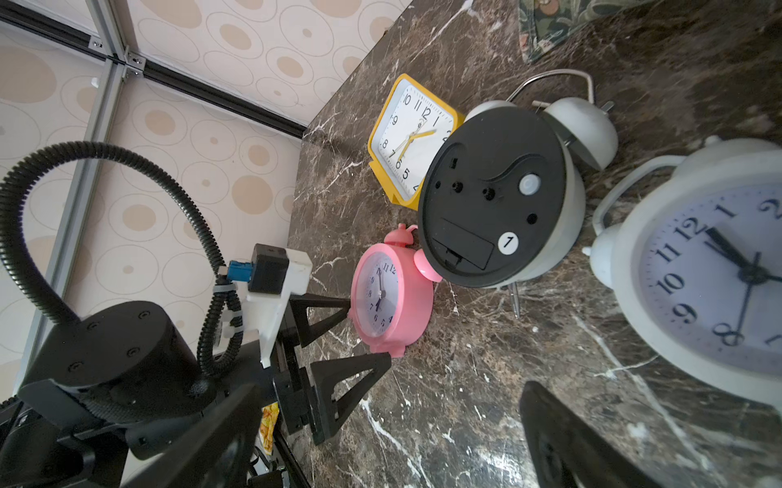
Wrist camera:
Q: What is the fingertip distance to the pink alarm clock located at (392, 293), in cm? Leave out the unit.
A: 20.2
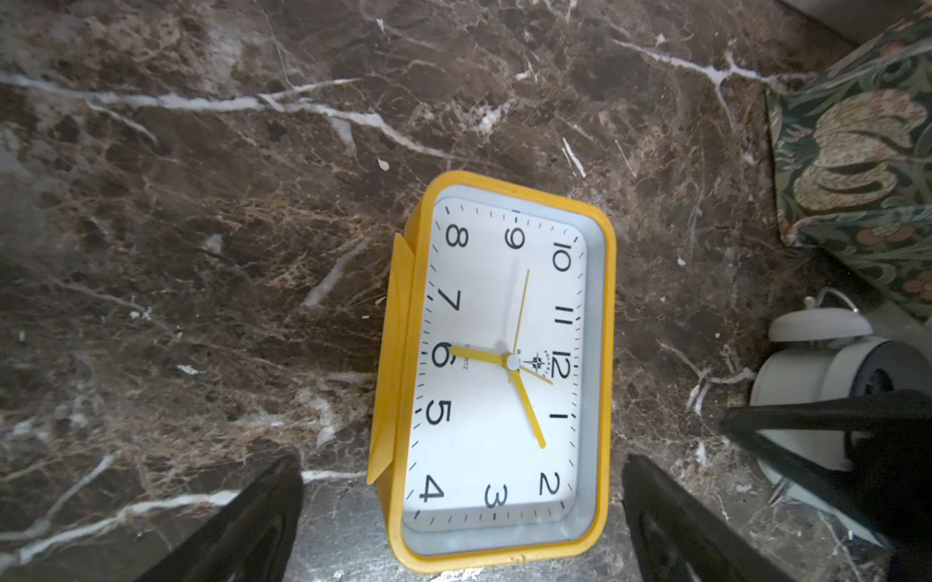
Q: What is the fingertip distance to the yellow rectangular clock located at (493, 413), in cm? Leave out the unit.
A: 5.2
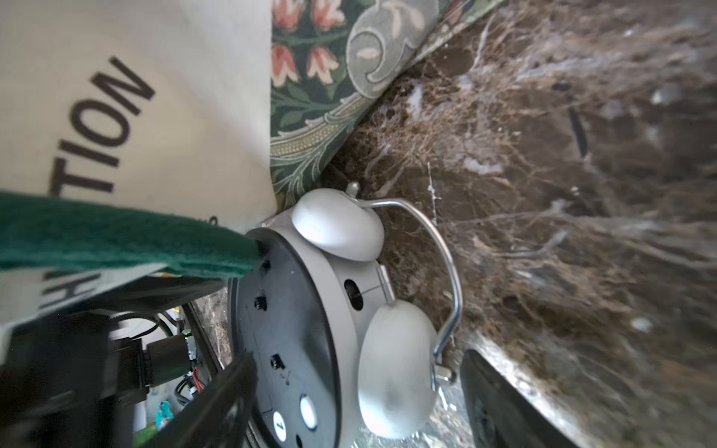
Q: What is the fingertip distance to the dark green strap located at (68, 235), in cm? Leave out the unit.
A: 9.2
